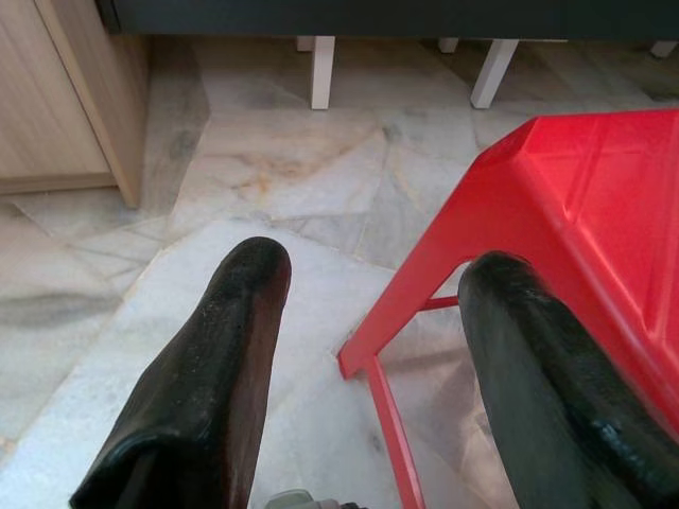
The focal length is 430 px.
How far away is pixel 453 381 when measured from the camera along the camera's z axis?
0.628m

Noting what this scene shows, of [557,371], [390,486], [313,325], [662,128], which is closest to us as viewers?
[557,371]

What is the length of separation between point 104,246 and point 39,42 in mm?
308

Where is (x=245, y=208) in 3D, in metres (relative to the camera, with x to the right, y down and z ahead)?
(-0.175, -0.088, 0.775)

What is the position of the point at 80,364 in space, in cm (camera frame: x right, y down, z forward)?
(-36.0, 14.7, 58.4)

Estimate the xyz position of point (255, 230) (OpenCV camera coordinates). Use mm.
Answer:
(-153, -46, 750)

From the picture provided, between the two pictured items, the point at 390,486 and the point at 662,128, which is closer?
the point at 662,128

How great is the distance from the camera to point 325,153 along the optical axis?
34.79 inches

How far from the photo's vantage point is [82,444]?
52.9cm

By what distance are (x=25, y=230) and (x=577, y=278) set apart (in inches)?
31.31

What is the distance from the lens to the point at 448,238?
32.4cm

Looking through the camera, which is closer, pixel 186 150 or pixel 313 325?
pixel 313 325

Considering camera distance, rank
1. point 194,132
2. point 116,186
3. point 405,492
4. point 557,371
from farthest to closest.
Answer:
point 194,132, point 116,186, point 405,492, point 557,371

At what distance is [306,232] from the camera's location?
29.89 inches

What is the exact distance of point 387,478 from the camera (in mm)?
539

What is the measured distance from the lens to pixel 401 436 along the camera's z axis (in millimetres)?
459

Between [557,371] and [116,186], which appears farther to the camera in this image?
[116,186]

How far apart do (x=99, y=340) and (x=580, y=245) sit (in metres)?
0.622

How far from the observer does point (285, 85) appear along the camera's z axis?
0.999 m

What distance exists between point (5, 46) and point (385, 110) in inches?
27.81

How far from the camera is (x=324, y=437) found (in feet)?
1.837

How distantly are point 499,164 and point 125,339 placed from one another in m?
0.565

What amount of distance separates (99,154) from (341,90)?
1.900 feet
